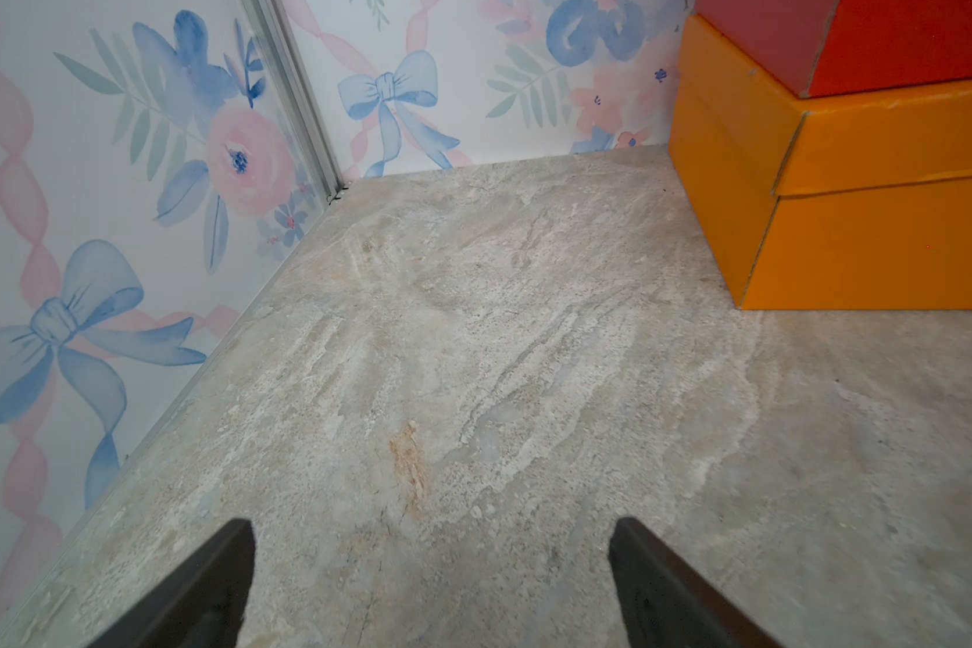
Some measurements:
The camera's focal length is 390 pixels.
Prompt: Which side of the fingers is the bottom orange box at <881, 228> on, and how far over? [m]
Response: 0.231 right

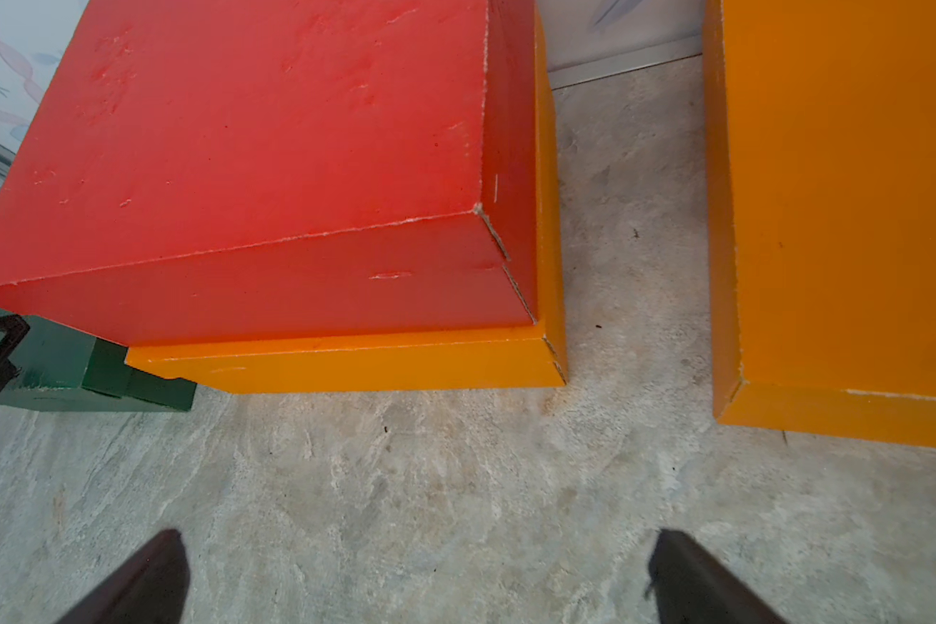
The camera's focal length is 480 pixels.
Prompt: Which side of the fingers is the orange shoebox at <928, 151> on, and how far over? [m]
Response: 0.230 right

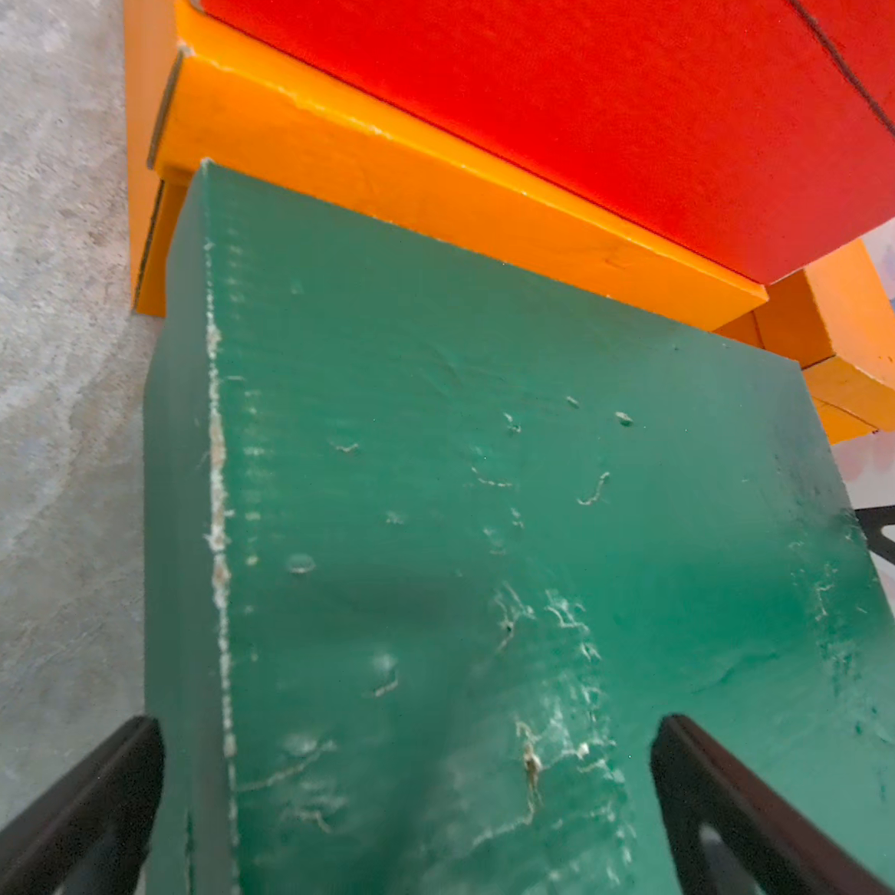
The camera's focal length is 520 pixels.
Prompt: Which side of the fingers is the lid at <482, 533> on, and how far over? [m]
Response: 0.017 right

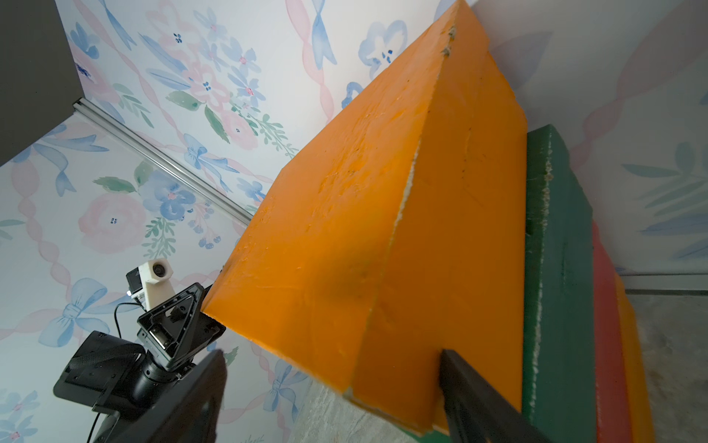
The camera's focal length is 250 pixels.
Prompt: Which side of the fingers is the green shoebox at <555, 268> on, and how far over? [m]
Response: 0.148 right

